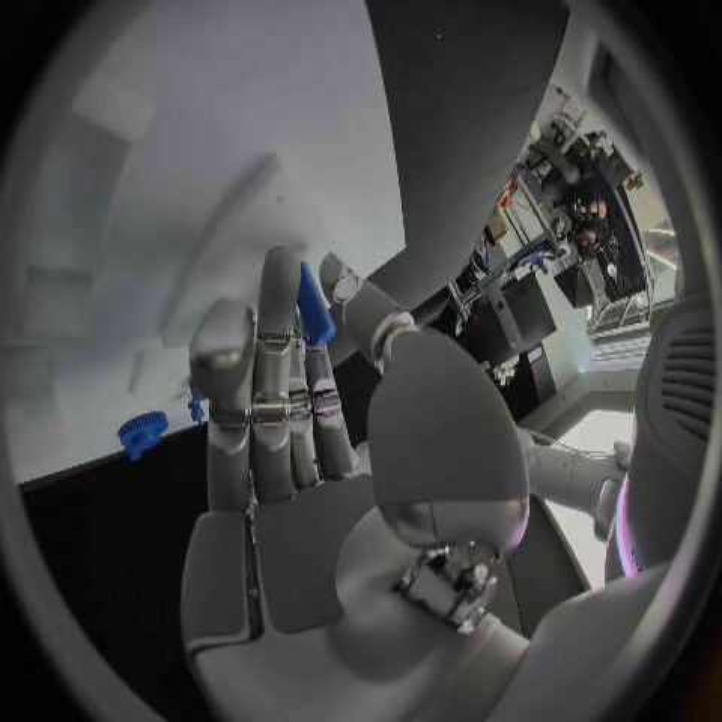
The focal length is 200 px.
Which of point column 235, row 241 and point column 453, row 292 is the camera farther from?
point column 453, row 292
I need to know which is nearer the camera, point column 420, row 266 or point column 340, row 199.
point column 340, row 199
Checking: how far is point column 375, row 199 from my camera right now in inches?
approx. 4.3 inches
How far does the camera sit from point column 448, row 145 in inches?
approx. 3.7 inches
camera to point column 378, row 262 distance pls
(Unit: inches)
approx. 7.5 inches
